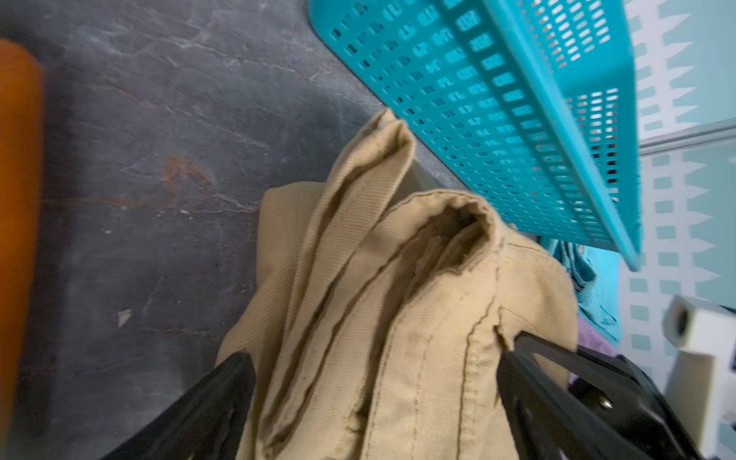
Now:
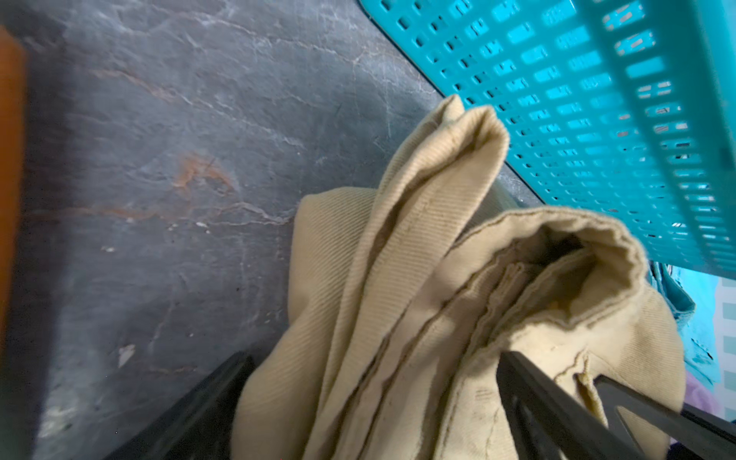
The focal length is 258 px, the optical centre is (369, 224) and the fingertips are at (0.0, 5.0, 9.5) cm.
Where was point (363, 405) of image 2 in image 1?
[315, 339]
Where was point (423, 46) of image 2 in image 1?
[370, 66]
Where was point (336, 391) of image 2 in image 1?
[295, 328]
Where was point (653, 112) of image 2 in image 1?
[527, 125]
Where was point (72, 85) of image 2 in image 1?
[71, 97]
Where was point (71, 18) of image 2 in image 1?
[69, 42]
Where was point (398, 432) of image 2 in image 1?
[346, 366]
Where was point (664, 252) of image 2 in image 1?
[561, 232]
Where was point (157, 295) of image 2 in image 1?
[149, 269]
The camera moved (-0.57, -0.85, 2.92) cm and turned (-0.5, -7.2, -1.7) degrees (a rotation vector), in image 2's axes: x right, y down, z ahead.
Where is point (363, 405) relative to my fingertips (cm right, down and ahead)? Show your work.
Match in image 1: (315, 339)
Lens distortion: small
Corrected for the turn = (315, 339) rotated by (0.5, 7.2, 1.7) degrees = (345, 333)
Disparity in y = 333 - 405 = -72 px
Pixels from centre = 333 - 224 = 109 px
Depth = (focal length × move down - pixels from centre × move ahead) / disparity = (258 × (-0.85) - 109 × 2.92) / (-72) = (-219.3 - 318.28) / (-72) = -537.58 / (-72) = 7.5 cm
Right of the camera ≈ -0.2 cm
Down from the camera ≈ 4.9 cm
From the fingertips = (right, down, depth) - fingertips = (-0.2, 4.9, 7.5) - (0.0, 5.0, 9.5) = (-0.2, -0.1, -2.0) cm
Would closing now pinch that exact spot? maybe
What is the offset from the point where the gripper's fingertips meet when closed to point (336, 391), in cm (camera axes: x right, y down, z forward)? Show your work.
Match in image 1: (295, 328)
Lens distortion: small
Corrected for the turn = (295, 328) rotated by (0.5, 7.2, 1.7) degrees = (326, 321)
Disparity in y = 321 - 391 = -70 px
Pixels from centre = 321 - 224 = 97 px
Depth = (focal length × move down - pixels from centre × move ahead) / disparity = (258 × (-0.85) - 97 × 2.92) / (-70) = (-219.3 - 283.24) / (-70) = -502.54 / (-70) = 7.2 cm
Right of the camera ≈ -0.9 cm
Down from the camera ≈ 4.4 cm
From the fingertips = (right, down, depth) - fingertips = (-0.9, 4.4, 7.2) - (0.0, 5.0, 9.5) = (-0.9, -0.6, -2.3) cm
Would closing now pinch that exact spot? maybe
